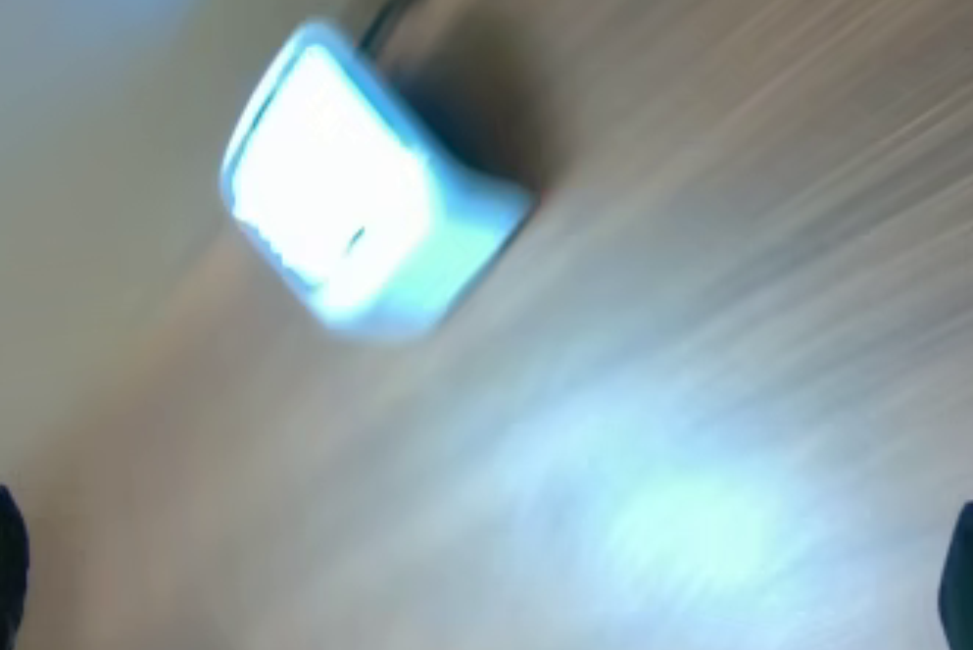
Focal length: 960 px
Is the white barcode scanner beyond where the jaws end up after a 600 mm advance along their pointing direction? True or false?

False.

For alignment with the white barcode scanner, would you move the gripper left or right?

left

